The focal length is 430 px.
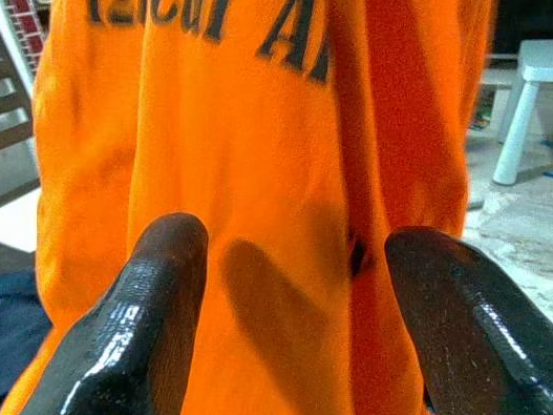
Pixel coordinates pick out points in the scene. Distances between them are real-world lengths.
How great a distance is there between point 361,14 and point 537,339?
8.3 cm

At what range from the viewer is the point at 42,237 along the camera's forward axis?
0.162 m

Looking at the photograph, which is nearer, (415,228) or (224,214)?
(415,228)

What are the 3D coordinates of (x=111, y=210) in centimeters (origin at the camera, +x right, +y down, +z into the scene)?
(-5.8, 0.1, 15.0)

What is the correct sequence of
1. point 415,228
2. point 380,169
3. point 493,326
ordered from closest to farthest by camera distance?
point 493,326 → point 415,228 → point 380,169

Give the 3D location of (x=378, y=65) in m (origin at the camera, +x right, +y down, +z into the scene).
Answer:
(0.027, -0.037, 0.114)

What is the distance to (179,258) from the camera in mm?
78

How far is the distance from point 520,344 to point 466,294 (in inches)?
0.44

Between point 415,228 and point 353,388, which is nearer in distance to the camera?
point 415,228

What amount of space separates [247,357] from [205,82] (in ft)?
0.260

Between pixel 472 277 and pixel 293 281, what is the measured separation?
56mm

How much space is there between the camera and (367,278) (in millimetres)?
116

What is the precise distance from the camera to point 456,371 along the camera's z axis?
0.071 meters

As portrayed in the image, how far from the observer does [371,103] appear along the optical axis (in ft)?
0.364

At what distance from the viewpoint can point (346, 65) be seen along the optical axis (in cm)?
10.8

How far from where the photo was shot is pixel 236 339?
0.124 m

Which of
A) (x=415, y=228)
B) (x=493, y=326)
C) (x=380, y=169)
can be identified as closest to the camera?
(x=493, y=326)

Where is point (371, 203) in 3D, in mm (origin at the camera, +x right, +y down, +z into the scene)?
(25, -1, 114)

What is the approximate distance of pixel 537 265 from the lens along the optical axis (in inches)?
49.96

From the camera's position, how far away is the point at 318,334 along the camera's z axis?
12.0 centimetres

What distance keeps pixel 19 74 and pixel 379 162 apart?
4.155ft

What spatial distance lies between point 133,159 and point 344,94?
0.246 feet

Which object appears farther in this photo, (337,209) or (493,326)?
(337,209)
